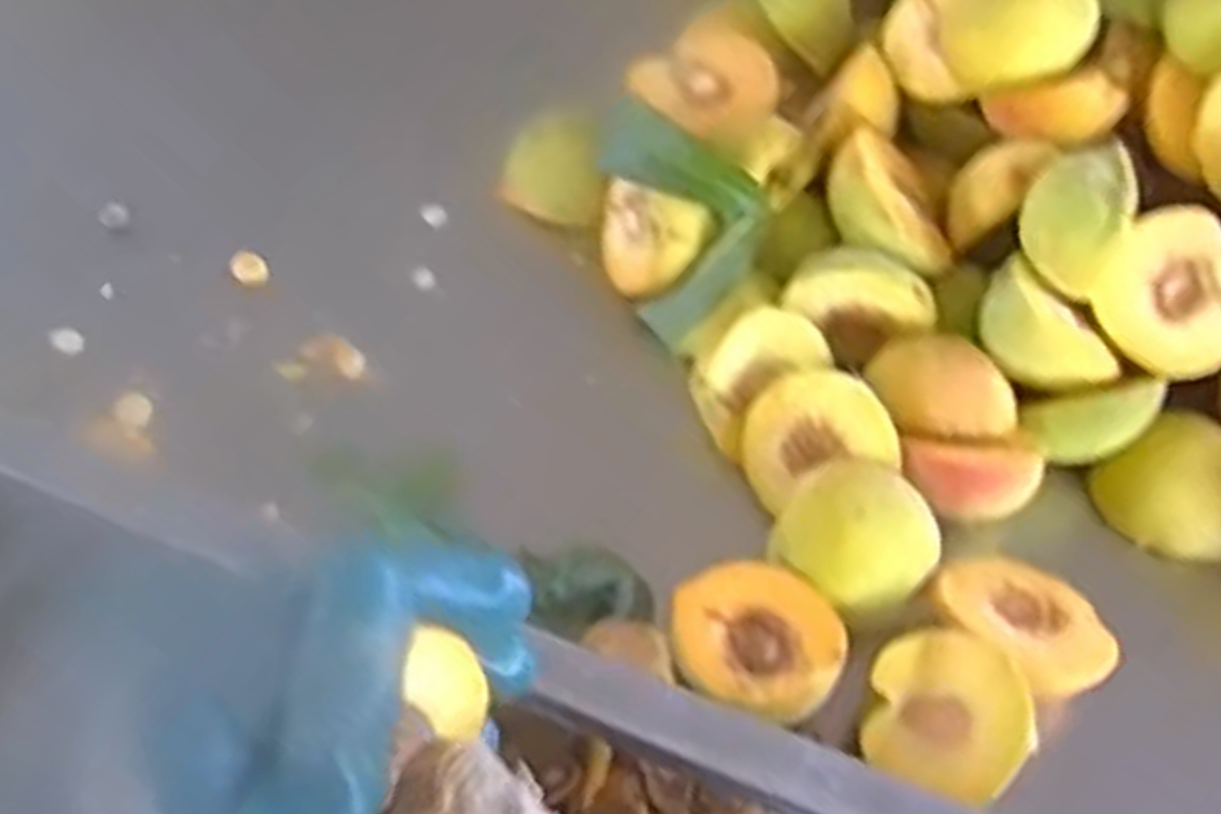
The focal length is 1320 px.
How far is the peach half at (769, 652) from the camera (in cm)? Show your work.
Edges: (669, 642), (848, 642)
Actual span ≈ 6.4 cm
Span in the image = 848 - 669 = 179 px
Depth = focal length × actual span / span in the image = 1320 × 6.4 / 179 = 47.2 cm
